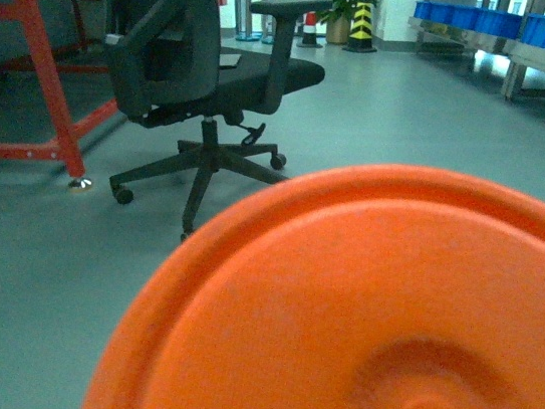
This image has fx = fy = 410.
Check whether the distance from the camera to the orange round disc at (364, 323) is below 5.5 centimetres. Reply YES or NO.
NO
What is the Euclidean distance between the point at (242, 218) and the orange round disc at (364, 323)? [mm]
roughly 38 millimetres
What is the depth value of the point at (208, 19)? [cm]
roughly 94.4 centimetres
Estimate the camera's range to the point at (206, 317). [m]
roughly 0.091 metres
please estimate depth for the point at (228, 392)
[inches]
roughly 3.3 inches
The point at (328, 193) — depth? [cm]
roughly 10.4 centimetres
